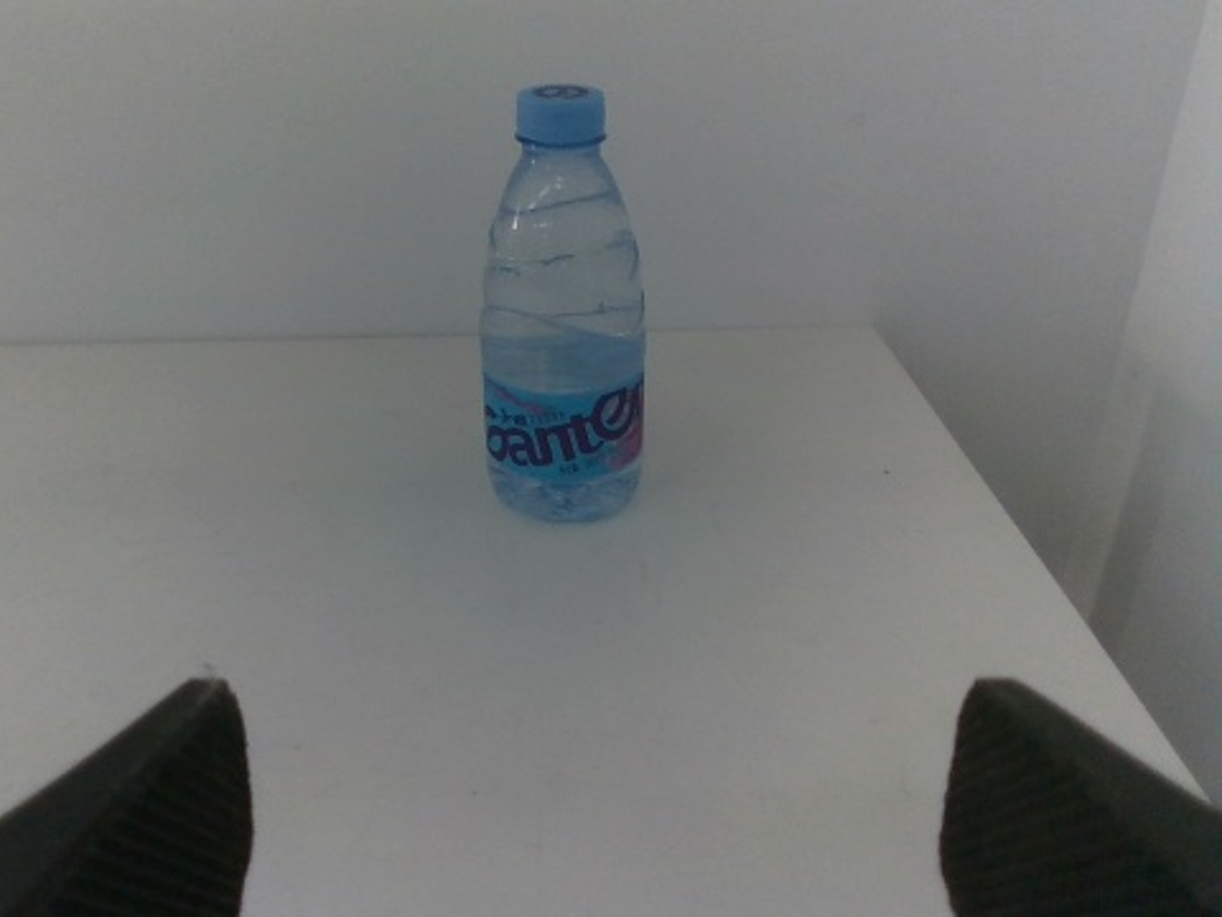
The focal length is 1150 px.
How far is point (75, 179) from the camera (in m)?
0.59
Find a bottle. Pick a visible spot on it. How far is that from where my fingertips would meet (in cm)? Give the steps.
Where the fingertips would meet: at (602, 763), depth ≈ 11.9 cm
Bottle: at (568, 304), depth ≈ 41.8 cm
Forward = object depth - fingertip depth = 41.8 - 11.9 = 29.9 cm
Right of the fingertips ≈ 0.5 cm
Down from the fingertips ≈ -8.7 cm
Distance = √(forward² + right² + down²) = √(29.9² + 0.5² + (-8.7)²) = 31.1 cm
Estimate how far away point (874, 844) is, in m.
0.32
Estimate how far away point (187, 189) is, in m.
0.59
